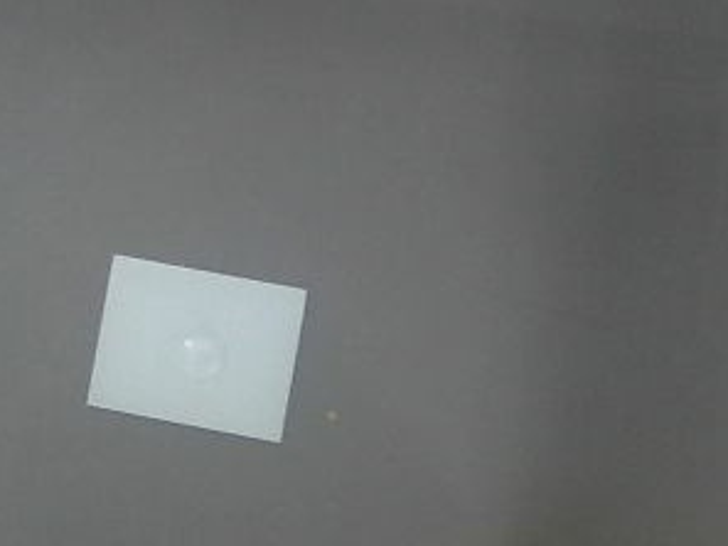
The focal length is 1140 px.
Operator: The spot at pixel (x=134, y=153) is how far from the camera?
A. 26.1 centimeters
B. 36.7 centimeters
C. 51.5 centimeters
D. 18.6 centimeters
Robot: A.
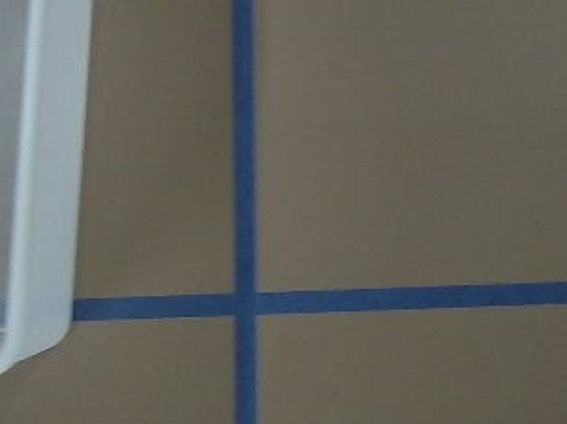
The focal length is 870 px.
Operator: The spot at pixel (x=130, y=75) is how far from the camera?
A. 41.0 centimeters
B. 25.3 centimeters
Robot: A.
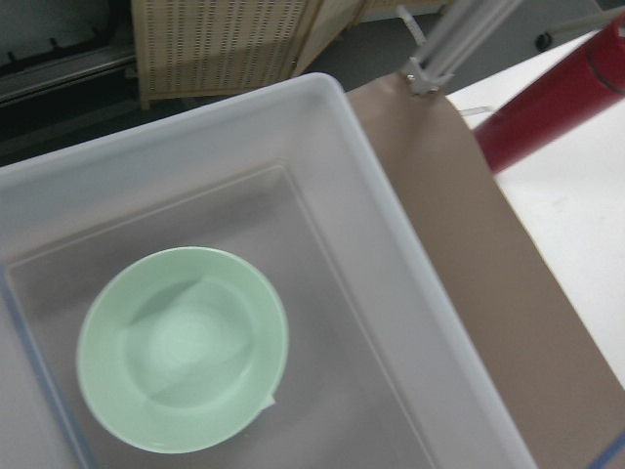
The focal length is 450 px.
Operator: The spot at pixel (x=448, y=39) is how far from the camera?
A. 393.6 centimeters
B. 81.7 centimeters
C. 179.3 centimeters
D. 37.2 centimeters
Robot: D.
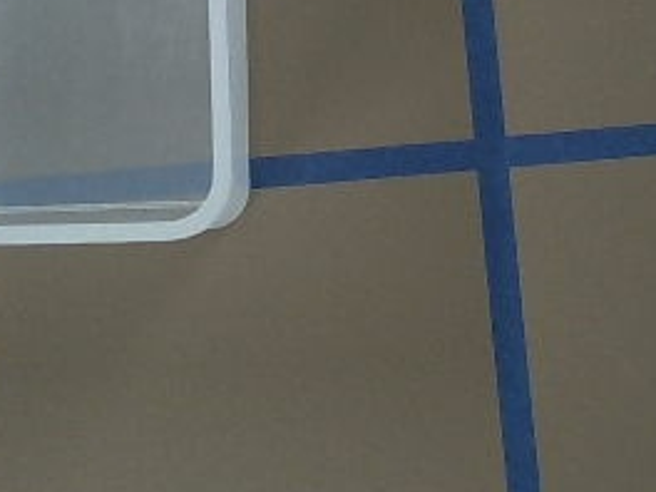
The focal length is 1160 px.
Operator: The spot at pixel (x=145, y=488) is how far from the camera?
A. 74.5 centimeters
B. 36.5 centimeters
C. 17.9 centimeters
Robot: B.
